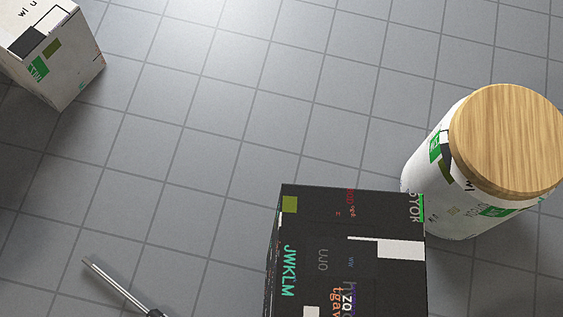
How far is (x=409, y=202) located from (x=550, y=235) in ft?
0.908

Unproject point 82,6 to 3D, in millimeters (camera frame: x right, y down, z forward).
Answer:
(-194, -148, 510)

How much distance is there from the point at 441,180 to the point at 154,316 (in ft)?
0.779

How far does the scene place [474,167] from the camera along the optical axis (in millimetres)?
337

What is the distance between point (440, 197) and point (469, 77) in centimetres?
17.7

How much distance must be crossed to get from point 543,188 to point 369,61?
22.2cm

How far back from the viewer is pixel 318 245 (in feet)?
0.778

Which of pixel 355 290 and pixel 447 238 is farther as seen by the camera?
pixel 447 238

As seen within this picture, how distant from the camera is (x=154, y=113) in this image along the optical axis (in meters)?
0.474

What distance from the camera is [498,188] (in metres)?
0.334

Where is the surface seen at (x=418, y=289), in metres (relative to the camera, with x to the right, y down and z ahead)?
(0.061, 0.058, 0.233)

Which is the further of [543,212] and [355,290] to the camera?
[543,212]

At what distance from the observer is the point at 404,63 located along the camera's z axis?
0.510 meters

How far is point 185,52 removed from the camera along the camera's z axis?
0.499 m

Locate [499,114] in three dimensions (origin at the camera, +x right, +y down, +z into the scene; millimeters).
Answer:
(147, -30, 352)

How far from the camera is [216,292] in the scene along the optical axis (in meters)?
0.422

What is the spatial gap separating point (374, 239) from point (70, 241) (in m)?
0.289

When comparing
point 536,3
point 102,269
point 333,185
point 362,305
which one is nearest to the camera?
point 362,305

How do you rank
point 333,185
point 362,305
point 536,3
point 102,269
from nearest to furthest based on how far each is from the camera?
point 362,305
point 102,269
point 333,185
point 536,3

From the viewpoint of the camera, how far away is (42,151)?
0.455 m

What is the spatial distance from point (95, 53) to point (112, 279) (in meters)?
0.198

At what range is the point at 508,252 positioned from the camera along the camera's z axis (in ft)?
1.473
